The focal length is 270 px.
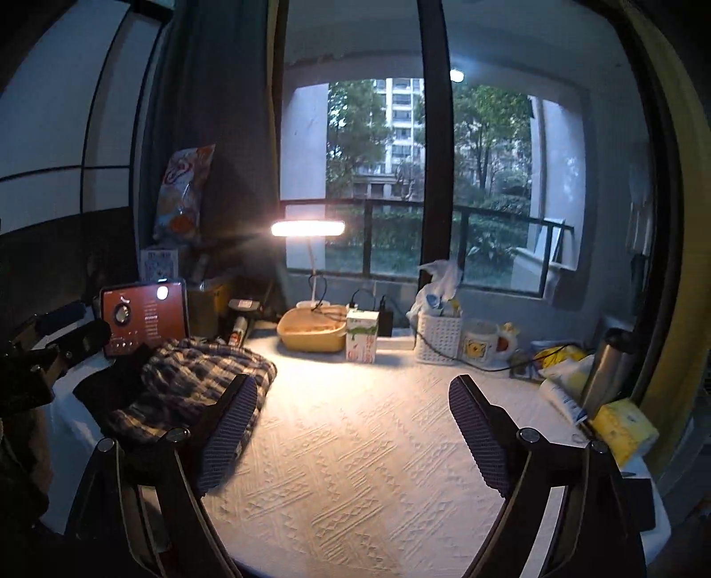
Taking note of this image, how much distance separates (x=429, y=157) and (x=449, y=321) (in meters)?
0.395

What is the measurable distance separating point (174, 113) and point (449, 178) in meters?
0.874

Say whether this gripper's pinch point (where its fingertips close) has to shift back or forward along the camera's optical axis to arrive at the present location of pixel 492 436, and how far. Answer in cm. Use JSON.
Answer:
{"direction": "back", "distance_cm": 5.9}

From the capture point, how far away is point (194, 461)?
6.1cm

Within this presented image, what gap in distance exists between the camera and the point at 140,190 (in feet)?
1.858

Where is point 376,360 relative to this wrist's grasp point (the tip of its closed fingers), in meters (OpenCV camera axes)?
(0.052, 0.090, 0.480)

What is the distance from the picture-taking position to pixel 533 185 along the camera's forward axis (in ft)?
6.901

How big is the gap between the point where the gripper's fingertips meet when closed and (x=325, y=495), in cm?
26.4

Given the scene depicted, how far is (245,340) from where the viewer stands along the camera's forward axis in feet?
2.166

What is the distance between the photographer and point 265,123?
0.506 meters

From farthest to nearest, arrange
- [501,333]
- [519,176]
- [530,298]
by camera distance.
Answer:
[519,176], [530,298], [501,333]

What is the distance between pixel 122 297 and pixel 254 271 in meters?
0.367

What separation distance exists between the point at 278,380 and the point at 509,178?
2.699 metres

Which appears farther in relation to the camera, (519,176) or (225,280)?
(519,176)

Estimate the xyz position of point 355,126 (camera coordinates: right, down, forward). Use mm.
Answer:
(6, -516, 679)

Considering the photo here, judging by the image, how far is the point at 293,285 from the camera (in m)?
0.724

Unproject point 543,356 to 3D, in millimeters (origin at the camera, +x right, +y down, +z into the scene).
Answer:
(408, 112, 476)

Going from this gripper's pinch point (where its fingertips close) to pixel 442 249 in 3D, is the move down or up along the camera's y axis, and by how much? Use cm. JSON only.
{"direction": "up", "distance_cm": 17.1}

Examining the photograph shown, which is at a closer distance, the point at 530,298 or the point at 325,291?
the point at 325,291

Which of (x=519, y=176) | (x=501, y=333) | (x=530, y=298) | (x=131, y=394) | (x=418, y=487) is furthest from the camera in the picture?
(x=519, y=176)

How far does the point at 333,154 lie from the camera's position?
2.355 feet

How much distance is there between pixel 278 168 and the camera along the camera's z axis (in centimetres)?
58.3

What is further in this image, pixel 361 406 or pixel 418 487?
pixel 361 406

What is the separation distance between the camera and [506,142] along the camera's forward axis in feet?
6.652

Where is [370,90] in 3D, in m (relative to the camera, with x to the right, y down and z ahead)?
(0.051, -0.633, 0.630)

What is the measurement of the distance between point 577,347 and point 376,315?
49.4 centimetres

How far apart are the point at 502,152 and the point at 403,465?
2789 mm
